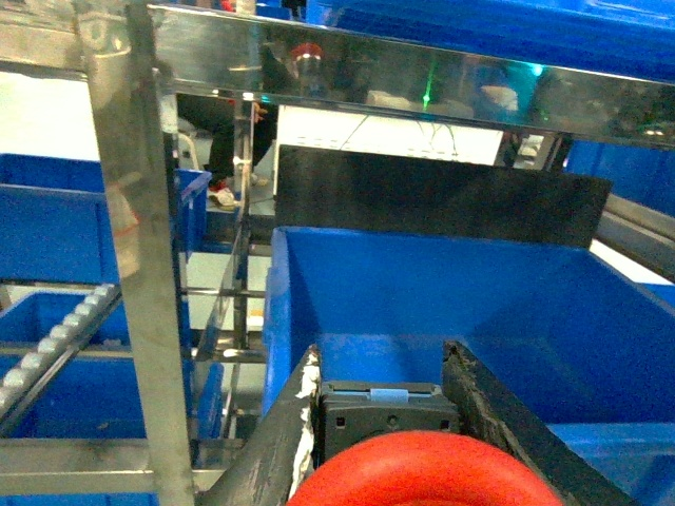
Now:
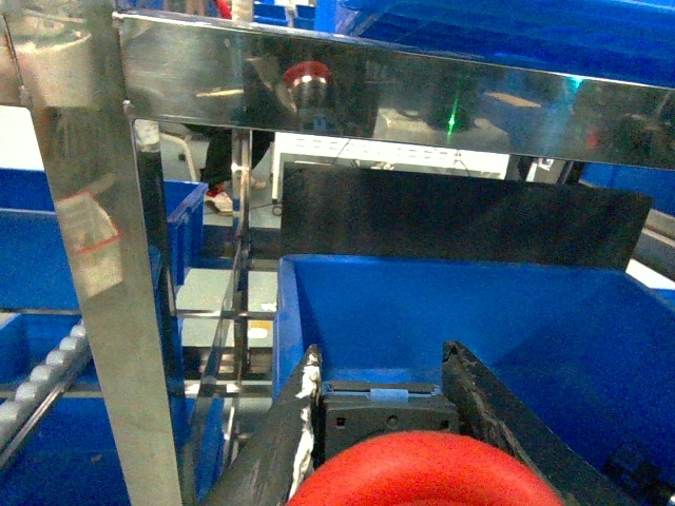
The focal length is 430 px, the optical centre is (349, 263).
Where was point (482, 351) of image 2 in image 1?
[459, 321]
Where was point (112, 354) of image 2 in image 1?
[134, 278]
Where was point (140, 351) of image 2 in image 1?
[157, 276]
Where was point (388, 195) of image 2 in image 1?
[372, 175]
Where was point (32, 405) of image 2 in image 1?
[51, 358]
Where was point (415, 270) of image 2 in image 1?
[396, 243]
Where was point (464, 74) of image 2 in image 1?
[407, 54]
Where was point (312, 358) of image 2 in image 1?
on the gripper
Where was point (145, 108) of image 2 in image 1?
[168, 75]
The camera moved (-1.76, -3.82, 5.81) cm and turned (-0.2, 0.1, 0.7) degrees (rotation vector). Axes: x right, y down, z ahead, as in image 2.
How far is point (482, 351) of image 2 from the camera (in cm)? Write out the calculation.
Same point in image 1: (459, 321)
Lens distortion: small
With the camera's turn undone = (459, 321) rotated by (0.2, -0.1, -0.7) degrees = (459, 318)
Shift in y = 318 - 351 = -33 px
Pixels from centre = 318 - 263 = 55 px
Depth = (focal length * move down - pixels from centre * move ahead) / shift = (430 * (-3.82) - 55 * 5.81) / (-33) = (-1642.6 - 319.55) / (-33) = -1962.15 / (-33) = 59.5 cm
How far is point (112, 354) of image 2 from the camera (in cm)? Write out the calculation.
Same point in image 1: (134, 278)
Lens distortion: small
With the camera's turn undone = (134, 278) rotated by (0.2, -0.1, -0.7) degrees = (133, 279)
Shift in y = 279 - 354 = -75 px
Pixels from centre = 279 - 263 = 16 px
Depth = (focal length * move down - pixels from centre * move ahead) / shift = (430 * (-3.82) - 16 * 5.81) / (-75) = (-1642.6 - 92.96) / (-75) = -1735.56 / (-75) = 23.1 cm
